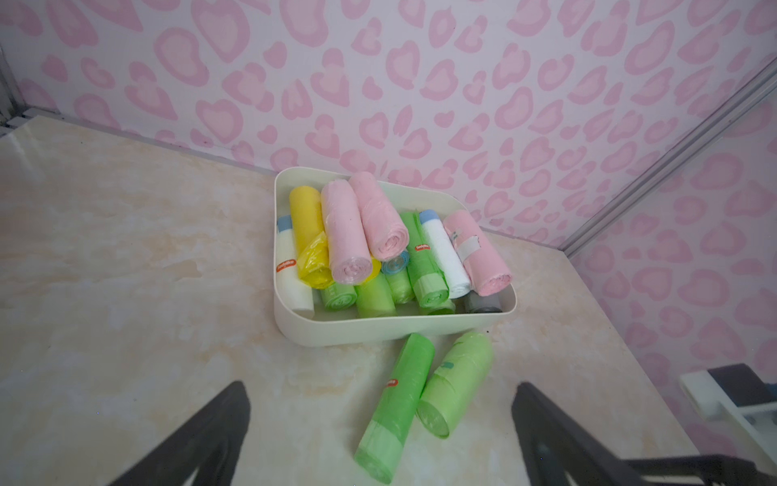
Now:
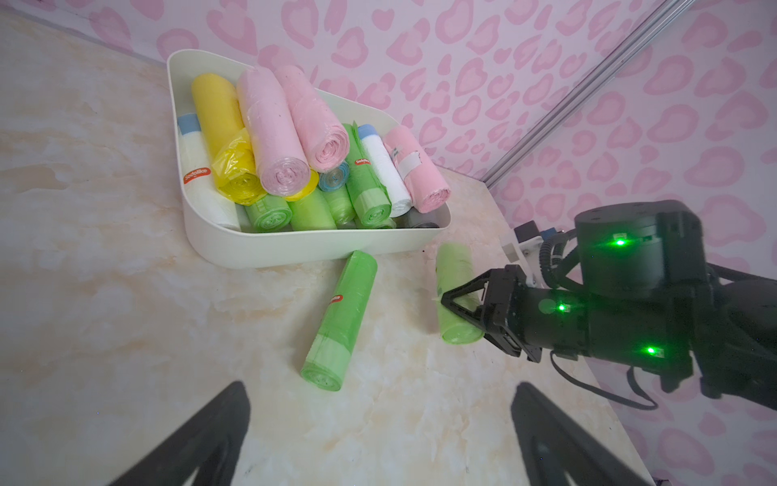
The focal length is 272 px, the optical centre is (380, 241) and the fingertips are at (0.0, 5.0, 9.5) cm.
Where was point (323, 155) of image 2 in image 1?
[385, 247]
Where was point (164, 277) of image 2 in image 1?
[255, 350]
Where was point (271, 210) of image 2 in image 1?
[340, 294]
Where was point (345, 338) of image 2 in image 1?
[397, 428]
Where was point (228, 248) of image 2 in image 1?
[301, 330]
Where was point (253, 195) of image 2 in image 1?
[326, 280]
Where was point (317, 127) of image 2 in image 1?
[381, 226]
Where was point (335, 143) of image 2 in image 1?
[396, 237]
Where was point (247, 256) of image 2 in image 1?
[316, 338]
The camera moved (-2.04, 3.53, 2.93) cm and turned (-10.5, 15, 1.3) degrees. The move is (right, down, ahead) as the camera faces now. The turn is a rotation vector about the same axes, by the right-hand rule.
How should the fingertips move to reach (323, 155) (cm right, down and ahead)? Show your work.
Match in image 1: (385, 247)
Lens distortion: small, but non-square pixels can throw off triangulation
Estimated depth ≈ 30.7 cm
Right of the camera ≈ -6.4 cm
Down from the camera ≈ -9.1 cm
Offset = (right, down, depth) - fingertips = (-6.4, -9.1, 30.7) - (0.0, 5.0, 9.5) = (-6.4, -14.1, 21.2) cm
Is that point where the fingertips would close? no
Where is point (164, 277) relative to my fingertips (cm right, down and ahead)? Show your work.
Match in image 1: (255, 350)
Lens distortion: small, but non-square pixels can throw off triangulation
Estimated depth ≈ 25.0 cm
Right of the camera ≈ -19.8 cm
Down from the camera ≈ 3.0 cm
Offset = (right, down, depth) - fingertips = (-19.8, 3.0, 25.0) - (0.0, 5.0, 9.5) = (-19.8, -2.0, 15.5) cm
Is that point where the fingertips would close? no
